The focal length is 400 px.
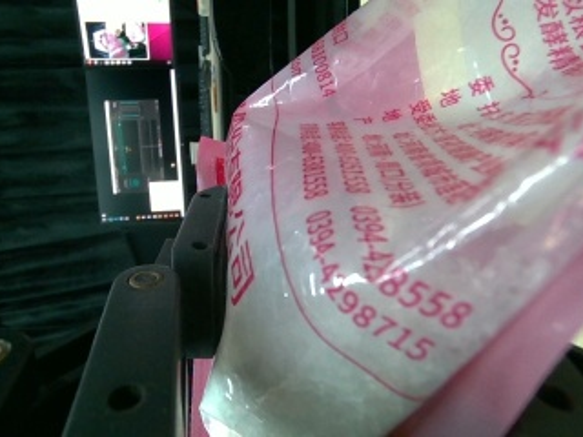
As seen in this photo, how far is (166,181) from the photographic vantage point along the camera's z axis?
71.61 inches

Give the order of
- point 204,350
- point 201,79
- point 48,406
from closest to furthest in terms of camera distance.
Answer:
point 48,406, point 204,350, point 201,79

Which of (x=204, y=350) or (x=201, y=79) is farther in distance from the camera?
(x=201, y=79)

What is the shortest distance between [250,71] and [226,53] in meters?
0.094

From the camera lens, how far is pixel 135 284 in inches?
2.92

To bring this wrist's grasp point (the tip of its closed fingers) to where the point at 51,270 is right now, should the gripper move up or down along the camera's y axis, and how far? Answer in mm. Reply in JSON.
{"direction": "down", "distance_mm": 286}

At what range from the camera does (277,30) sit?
1254 mm

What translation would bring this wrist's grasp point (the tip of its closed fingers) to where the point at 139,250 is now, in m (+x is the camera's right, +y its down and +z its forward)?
(-0.813, 0.169, 1.939)

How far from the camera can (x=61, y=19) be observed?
1863 millimetres

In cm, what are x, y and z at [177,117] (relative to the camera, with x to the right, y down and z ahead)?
(-53.4, -47.3, 181.4)

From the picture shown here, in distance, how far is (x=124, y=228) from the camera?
1843mm

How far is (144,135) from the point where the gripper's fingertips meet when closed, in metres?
1.837

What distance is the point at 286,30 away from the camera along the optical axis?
1.247 m

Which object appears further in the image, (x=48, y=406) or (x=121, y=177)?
(x=121, y=177)

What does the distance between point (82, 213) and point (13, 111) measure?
614 millimetres

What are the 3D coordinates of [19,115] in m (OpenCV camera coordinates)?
(-1.393, -0.527, 1.907)

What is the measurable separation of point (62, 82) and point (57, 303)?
119.4cm

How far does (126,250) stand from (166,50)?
42.48 inches

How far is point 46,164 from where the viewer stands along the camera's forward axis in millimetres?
1979

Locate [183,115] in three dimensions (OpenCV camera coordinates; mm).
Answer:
(-510, -482, 1821)

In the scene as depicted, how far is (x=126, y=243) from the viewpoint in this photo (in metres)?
2.133

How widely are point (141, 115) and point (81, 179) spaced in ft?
1.885

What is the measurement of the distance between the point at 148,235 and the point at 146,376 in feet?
6.954

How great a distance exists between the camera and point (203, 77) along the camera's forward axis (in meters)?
1.655

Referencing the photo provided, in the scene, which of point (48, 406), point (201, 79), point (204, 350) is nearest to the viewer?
point (48, 406)

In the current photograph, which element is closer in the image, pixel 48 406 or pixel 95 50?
pixel 48 406

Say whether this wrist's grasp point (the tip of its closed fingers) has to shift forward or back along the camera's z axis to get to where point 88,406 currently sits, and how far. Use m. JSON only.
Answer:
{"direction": "back", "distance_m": 0.064}
